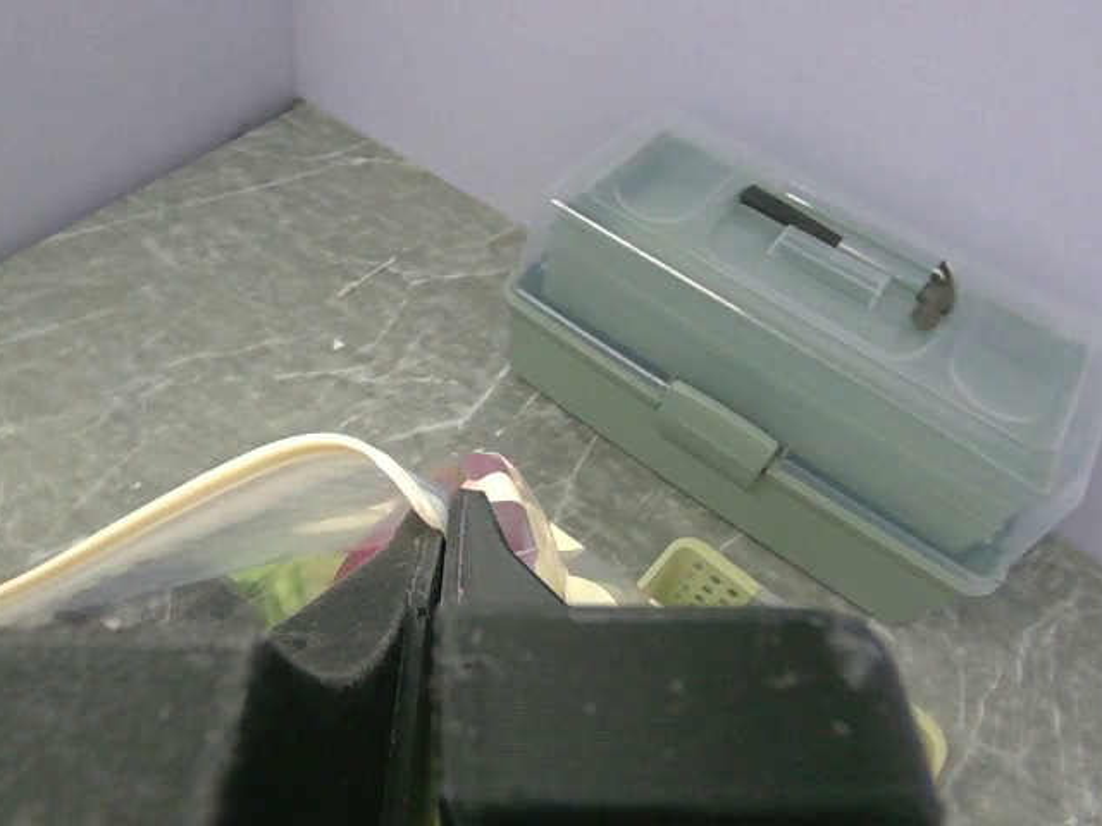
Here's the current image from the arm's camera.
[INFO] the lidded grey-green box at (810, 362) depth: 50.8cm
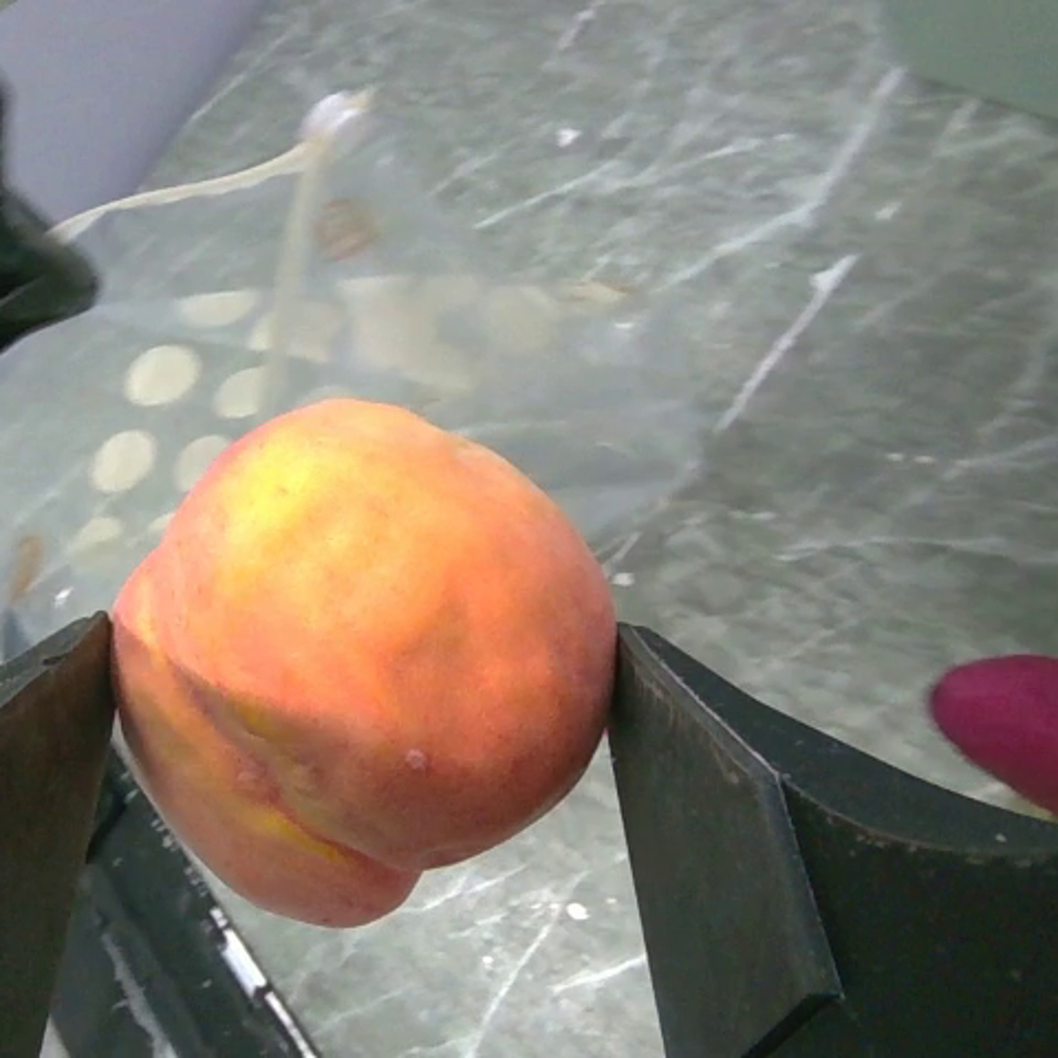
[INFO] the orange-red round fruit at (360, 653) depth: 11.8cm
